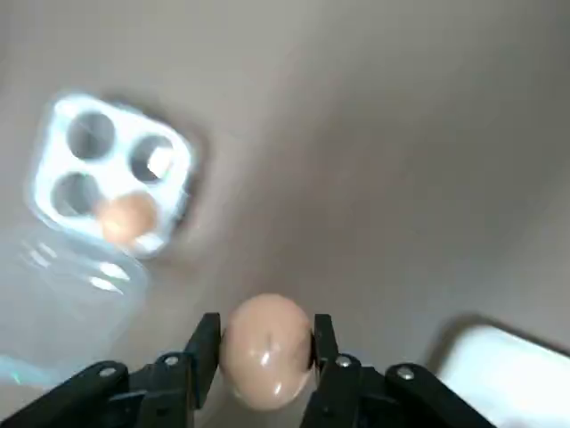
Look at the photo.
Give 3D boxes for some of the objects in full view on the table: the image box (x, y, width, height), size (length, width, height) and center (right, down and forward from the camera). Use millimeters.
1. clear plastic egg carton: [29, 94, 167, 164], [131, 111, 35], [-143, -33, 275] mm

